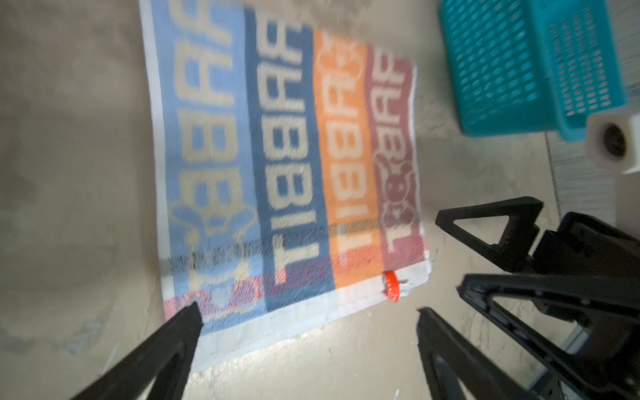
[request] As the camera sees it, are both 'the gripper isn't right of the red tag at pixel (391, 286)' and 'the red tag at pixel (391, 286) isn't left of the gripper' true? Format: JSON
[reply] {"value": "yes"}
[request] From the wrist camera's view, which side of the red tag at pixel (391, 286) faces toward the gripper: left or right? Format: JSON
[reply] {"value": "left"}
